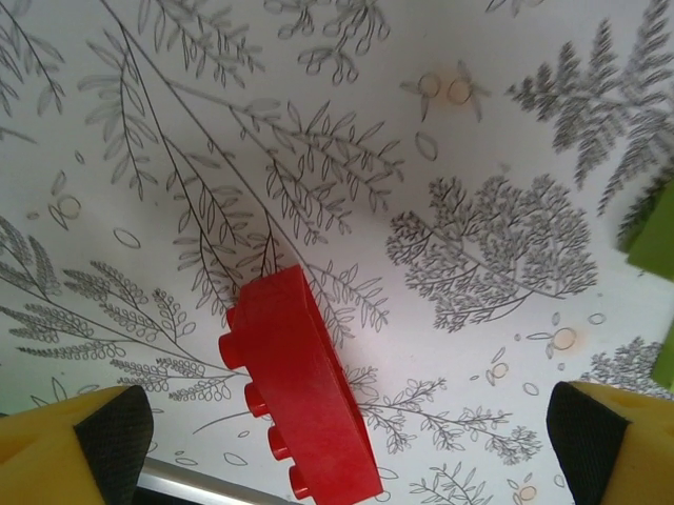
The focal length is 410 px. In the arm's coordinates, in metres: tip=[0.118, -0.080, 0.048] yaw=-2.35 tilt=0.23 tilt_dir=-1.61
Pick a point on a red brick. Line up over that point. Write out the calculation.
Red brick: pixel (300, 389)
Where the gripper would land: (341, 379)
Gap right in the image ≈ -0.011 m
Gap up in the image ≈ -0.002 m
Image right, in the arm's axes = (cos(yaw), sin(yaw)) = (cos(-2.35), sin(-2.35)) = (-0.703, -0.711)
Image up, in the arm's axes = (-sin(yaw), cos(yaw)) = (0.711, -0.703)
Move = gap right × image right + gap up × image up = -0.011 × (-0.703, -0.711) + (-0.002) × (0.711, -0.703) = (0.006, 0.009) m
Target = tip + move = (0.118, -0.080) + (0.006, 0.009) = (0.124, -0.071) m
Length of the move = √(0.006² + 0.009²) = 0.011 m
Already lined up (within 0.02 m)? 0.011 < 0.02, so yes
